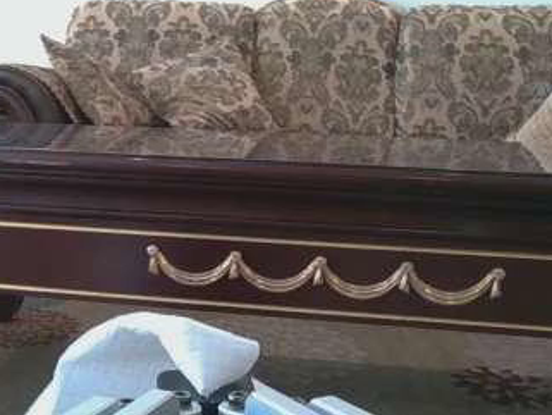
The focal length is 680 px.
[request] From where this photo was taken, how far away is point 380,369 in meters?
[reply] ~1.55 m
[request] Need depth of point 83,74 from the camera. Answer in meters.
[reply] ~2.18 m
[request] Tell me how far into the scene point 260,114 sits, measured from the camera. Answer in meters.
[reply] ~2.46 m
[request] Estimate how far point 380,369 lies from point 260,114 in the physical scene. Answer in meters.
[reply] ~1.18 m
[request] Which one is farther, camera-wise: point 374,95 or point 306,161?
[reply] Point 374,95
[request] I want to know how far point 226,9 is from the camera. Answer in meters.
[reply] ~2.60 m
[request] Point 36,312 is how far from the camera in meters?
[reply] ~1.74 m
